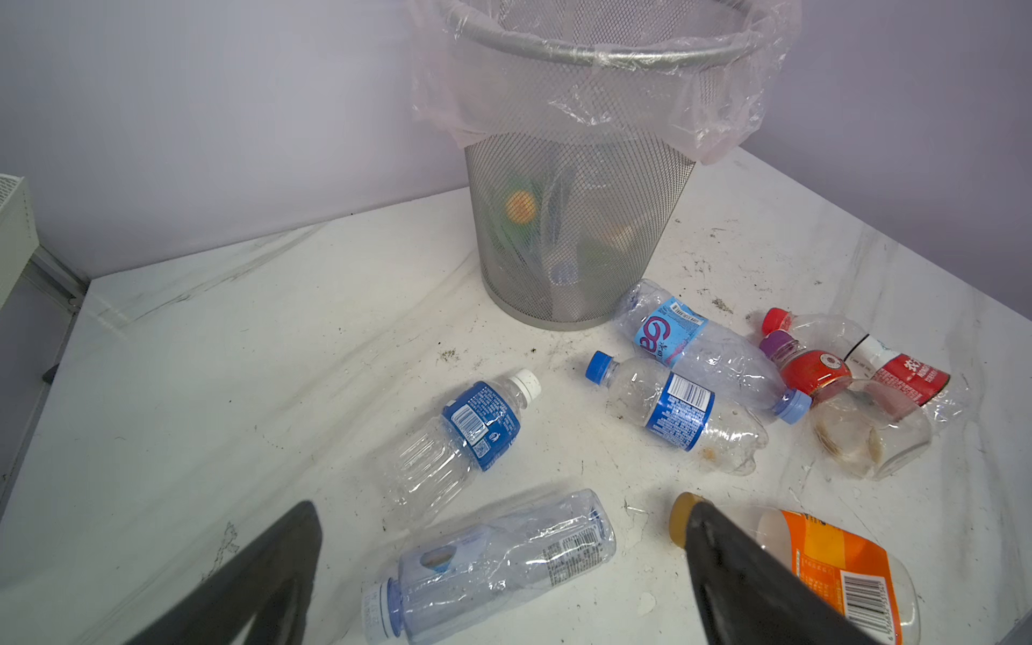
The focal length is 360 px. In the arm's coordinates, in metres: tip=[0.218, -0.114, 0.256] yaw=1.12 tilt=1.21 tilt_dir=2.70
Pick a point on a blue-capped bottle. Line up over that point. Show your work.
Blue-capped bottle: pixel (707, 355)
Going straight down, the gripper lands at: (506, 625)
Gap right in the image ≈ 0.204 m
Gap up in the image ≈ 0.194 m
Image right, in the arm's axes = (cos(yaw), sin(yaw)) = (cos(1.12), sin(1.12)) = (0.436, 0.900)
Image up, in the arm's axes = (-sin(yaw), cos(yaw)) = (-0.900, 0.436)
Move = gap right × image right + gap up × image up = 0.204 × (0.436, 0.900) + 0.194 × (-0.900, 0.436) = (-0.086, 0.268) m
Goal = tip + move = (0.218, -0.114) + (-0.086, 0.268) = (0.132, 0.154) m
Distance to move = √((-0.086)² + 0.268²) = 0.281 m
Already lined up (within 0.02 m)? 0.281 ≥ 0.02, so no
